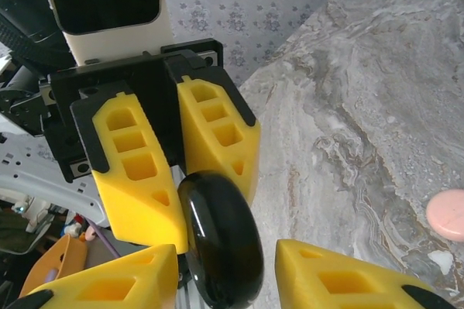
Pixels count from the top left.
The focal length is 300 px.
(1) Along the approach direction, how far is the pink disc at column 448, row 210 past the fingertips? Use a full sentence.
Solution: Along the tool axis, the pink disc at column 448, row 210 sits beyond the tool tip by 15.4 cm.
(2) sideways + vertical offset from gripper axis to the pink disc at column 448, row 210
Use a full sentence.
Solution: To center the pink disc at column 448, row 210 on the tool axis, the gripper moves 20.9 cm to the right and 10.9 cm down.
